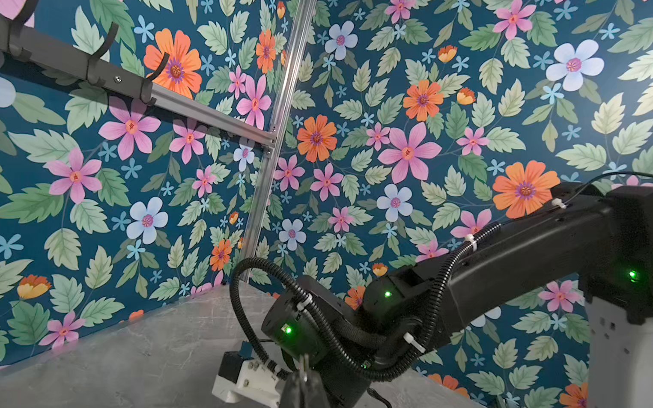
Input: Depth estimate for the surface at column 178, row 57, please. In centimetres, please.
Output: 51 centimetres
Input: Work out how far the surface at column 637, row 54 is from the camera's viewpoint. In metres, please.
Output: 0.61 metres
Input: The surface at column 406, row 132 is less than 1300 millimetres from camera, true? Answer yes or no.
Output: yes
